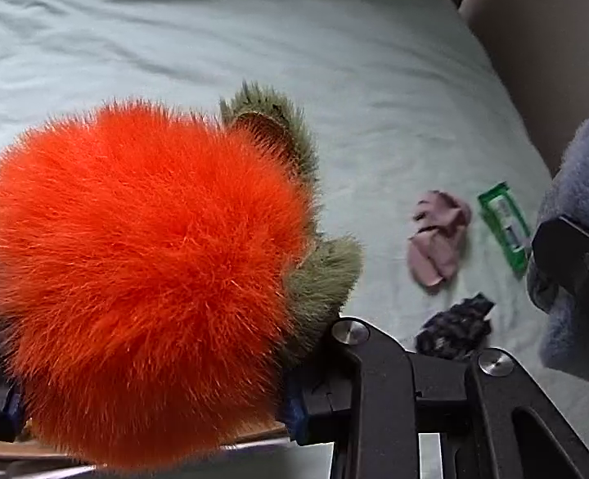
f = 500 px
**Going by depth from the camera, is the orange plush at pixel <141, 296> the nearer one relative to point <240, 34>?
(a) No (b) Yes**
(b)

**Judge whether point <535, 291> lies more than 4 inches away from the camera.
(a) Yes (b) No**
(a)

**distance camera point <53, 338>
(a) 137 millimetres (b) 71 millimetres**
(b)

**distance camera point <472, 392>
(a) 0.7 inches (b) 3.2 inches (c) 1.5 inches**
(b)

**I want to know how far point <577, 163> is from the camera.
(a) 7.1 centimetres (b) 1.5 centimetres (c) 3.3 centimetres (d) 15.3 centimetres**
(d)

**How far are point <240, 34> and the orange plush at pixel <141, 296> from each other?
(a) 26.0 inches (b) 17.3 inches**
(a)

